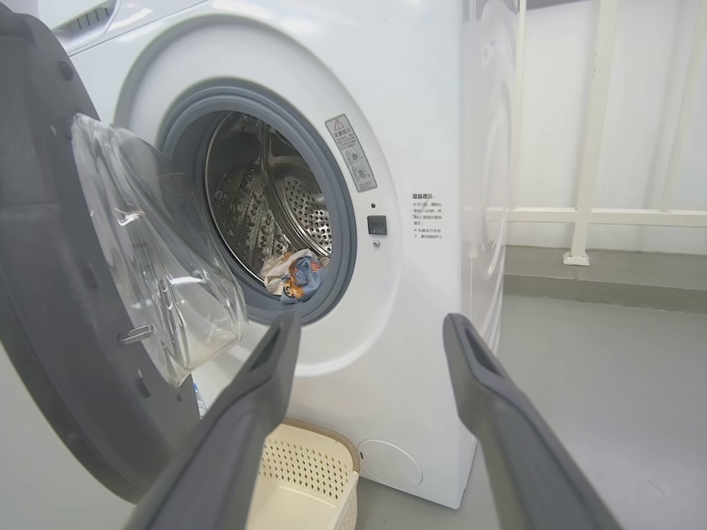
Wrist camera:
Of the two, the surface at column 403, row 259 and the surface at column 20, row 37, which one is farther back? the surface at column 403, row 259
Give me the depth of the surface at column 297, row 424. ~23.4 inches
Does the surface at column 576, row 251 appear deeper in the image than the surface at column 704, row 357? yes
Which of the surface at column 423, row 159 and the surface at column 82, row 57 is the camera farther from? the surface at column 82, row 57
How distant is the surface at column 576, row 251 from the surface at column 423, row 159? ~43.0 inches
